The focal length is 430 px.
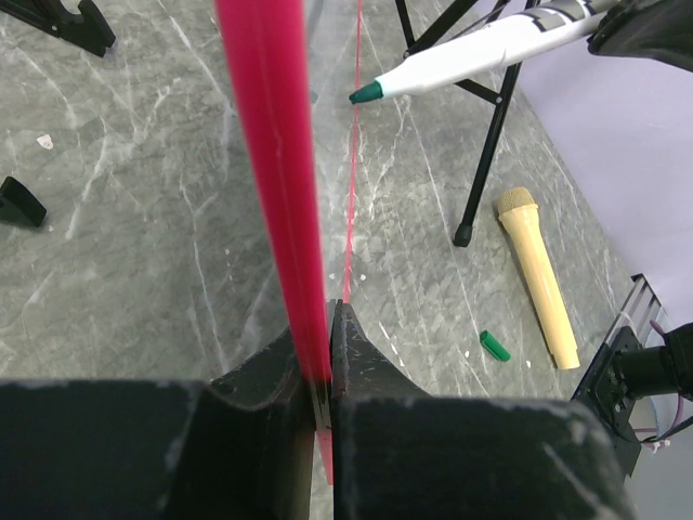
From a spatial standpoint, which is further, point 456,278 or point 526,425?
point 456,278

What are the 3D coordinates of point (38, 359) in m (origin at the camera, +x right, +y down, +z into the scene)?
(-0.169, 0.053, 0.231)

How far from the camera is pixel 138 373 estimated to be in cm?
25.6

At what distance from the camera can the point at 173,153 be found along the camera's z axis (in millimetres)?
323

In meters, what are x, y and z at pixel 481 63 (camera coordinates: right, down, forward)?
(0.029, -0.042, 0.090)

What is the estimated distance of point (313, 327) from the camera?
0.255 feet

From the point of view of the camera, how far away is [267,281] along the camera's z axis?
33.1cm

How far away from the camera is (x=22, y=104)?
272 millimetres

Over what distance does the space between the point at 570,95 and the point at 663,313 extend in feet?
1.469

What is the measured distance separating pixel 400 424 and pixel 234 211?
32.0cm

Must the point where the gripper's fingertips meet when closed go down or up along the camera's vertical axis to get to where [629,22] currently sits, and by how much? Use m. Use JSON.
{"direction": "up", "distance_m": 0.070}

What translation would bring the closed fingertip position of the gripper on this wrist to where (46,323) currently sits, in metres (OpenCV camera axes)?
(-0.164, 0.017, 0.089)

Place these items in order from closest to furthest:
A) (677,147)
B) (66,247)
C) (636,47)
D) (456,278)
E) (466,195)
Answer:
(636,47) → (66,247) → (456,278) → (466,195) → (677,147)

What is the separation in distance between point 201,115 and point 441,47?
30.7 cm

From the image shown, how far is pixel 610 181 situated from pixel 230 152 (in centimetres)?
72.5

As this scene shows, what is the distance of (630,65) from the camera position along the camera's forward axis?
699mm

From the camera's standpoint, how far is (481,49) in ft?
0.290

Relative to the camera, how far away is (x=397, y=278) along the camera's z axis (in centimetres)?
41.5

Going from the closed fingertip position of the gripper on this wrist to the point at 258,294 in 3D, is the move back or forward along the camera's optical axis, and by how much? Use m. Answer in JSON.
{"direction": "forward", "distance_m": 0.173}

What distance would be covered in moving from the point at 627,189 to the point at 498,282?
440 millimetres

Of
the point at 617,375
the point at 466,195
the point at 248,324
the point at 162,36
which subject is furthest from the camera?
the point at 617,375

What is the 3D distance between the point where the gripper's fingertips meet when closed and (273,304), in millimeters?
185

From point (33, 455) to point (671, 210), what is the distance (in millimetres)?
924

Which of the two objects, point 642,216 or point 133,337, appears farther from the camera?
point 642,216

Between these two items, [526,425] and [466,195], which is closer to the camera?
[526,425]

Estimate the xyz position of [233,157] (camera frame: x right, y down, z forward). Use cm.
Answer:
(-9.3, -8.8, 35.3)

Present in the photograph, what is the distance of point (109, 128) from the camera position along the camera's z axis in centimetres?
30.0
